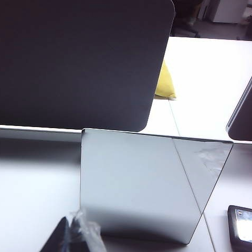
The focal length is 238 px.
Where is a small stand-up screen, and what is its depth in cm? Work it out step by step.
Location: (136, 183)
Endpoints: (80, 181), (211, 193)
Apparent span = sqrt((211 - 80)^2 + (193 - 181)^2) = 132 px
True span: about 19.0 cm
Depth = focal length * true span / apparent span = 238 * 19.0 / 132 = 34.3 cm
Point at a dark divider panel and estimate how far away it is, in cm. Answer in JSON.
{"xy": [42, 58], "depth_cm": 48.5}
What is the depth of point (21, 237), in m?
0.434
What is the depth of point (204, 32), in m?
2.946
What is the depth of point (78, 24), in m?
0.433
